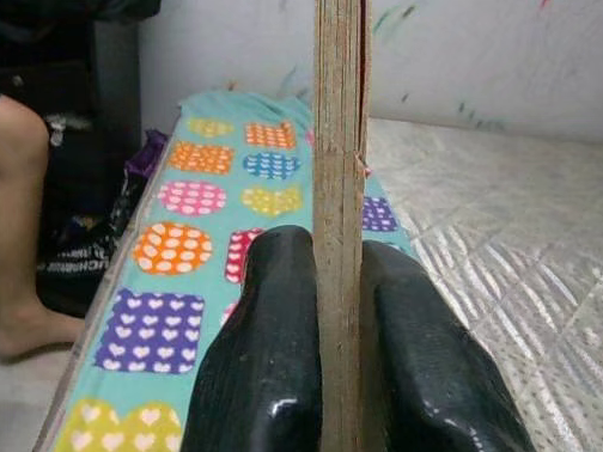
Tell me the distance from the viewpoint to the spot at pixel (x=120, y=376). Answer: 54.6 centimeters
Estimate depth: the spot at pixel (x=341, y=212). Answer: 8.6 centimeters
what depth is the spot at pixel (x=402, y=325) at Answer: 6.8 centimeters
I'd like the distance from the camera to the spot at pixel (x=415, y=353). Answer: 6.3 centimeters
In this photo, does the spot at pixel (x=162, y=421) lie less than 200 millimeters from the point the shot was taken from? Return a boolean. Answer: false
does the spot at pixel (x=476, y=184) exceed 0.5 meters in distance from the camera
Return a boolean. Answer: true
